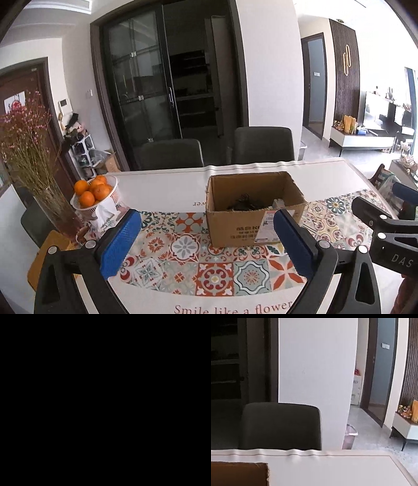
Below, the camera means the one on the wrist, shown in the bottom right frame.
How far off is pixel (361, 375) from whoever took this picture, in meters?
The depth is 3.863 m.

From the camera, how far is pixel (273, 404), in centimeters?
Roughly 91.6 cm.

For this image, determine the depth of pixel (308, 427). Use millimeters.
Maybe 922 mm.

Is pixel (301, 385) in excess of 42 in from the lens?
Yes.

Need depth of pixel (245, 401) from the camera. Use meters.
1.754 m, roughly.

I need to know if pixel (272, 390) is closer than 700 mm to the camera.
No.

